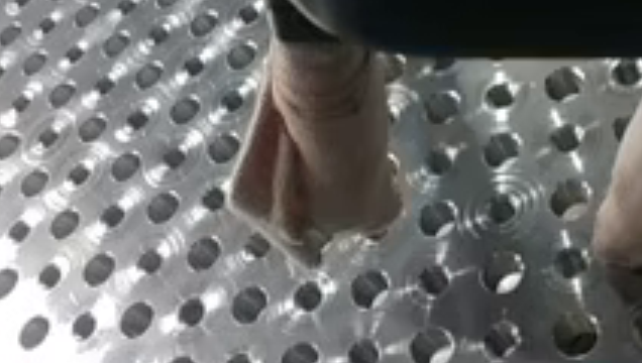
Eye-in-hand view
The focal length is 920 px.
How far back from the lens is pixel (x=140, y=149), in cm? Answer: Pixel (x=140, y=149) is at a depth of 24.3 centimeters.
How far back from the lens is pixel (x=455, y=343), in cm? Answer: Pixel (x=455, y=343) is at a depth of 17.5 centimeters.
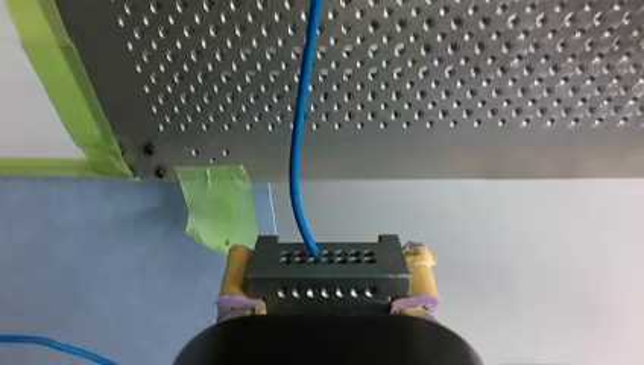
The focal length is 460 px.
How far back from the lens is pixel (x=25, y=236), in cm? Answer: Pixel (x=25, y=236) is at a depth of 54.6 centimeters.
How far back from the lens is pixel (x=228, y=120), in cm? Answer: Pixel (x=228, y=120) is at a depth of 40.7 centimeters.
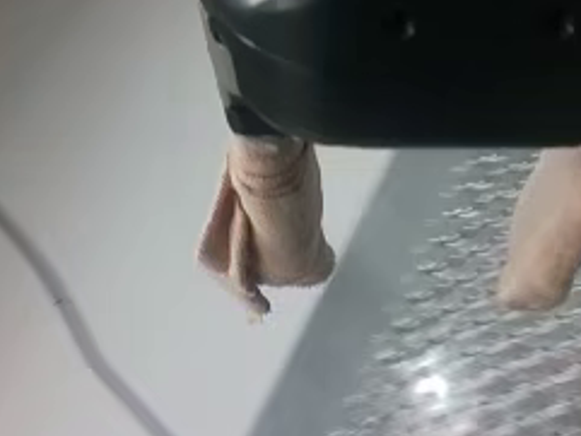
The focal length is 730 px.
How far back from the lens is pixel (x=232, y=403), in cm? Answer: Pixel (x=232, y=403) is at a depth of 44.1 centimeters.
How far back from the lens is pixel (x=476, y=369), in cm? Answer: Pixel (x=476, y=369) is at a depth of 38.6 centimeters.
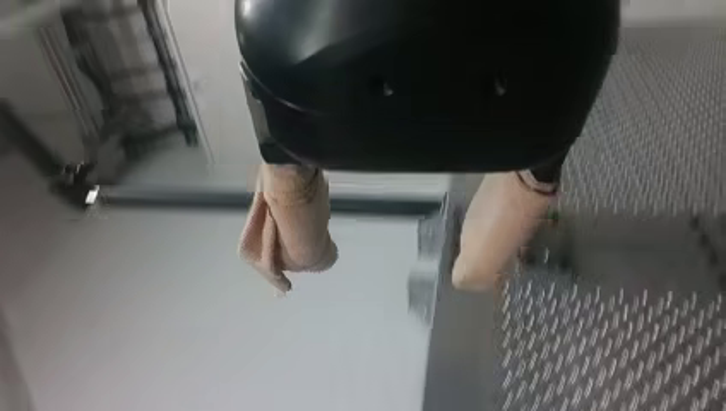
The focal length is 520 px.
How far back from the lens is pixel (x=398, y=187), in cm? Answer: Pixel (x=398, y=187) is at a depth of 70.8 centimeters.
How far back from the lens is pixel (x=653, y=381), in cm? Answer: Pixel (x=653, y=381) is at a depth of 39.8 centimeters.
